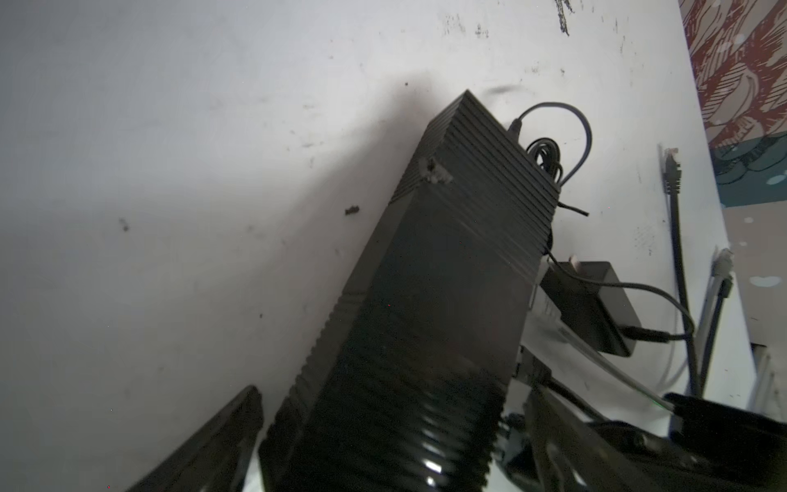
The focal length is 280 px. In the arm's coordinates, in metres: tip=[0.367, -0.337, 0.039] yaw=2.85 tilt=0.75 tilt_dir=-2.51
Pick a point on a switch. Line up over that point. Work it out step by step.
Switch: pixel (447, 255)
Spot straight below the gripper: (389, 399)
Offset right in the image: about 0.017 m
Offset up in the image: about 0.046 m
Image right, in the arm's axes = (cos(yaw), sin(yaw)) = (cos(2.85), sin(2.85)) = (-0.958, 0.287)
Image up, in the arm's axes = (-sin(yaw), cos(yaw)) = (-0.287, -0.958)
Move = offset right * image right + offset up * image up = 0.017 * (-0.958, 0.287) + 0.046 * (-0.287, -0.958) = (-0.029, -0.039) m
Target = tip + move = (0.367, -0.337) + (-0.029, -0.039) = (0.338, -0.376) m
Distance to move = sqrt((-0.029)^2 + (-0.039)^2) = 0.049 m
Lined up already (within 0.02 m)? 0.049 >= 0.02, so no
